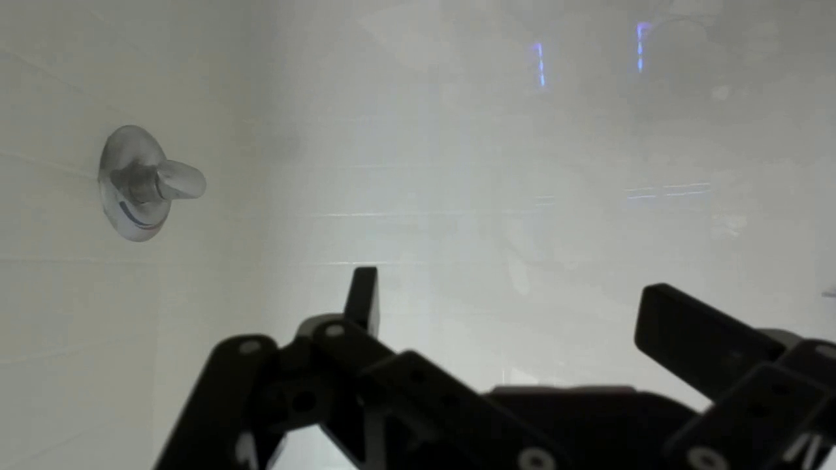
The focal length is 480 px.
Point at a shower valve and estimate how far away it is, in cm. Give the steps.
Pixel: (134, 183)
Edge pixels: (106, 141), (169, 213)
Size in the image = √((169 - 106)² + (213 - 141)²) = 96 px
Real size ≈ 15.3 cm
Distance = focal length × real size / size in the image = 480 × 15.3 / 96 = 76.5 cm
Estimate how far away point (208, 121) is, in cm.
94.5
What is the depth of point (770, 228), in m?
0.96
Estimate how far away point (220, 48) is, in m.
0.98
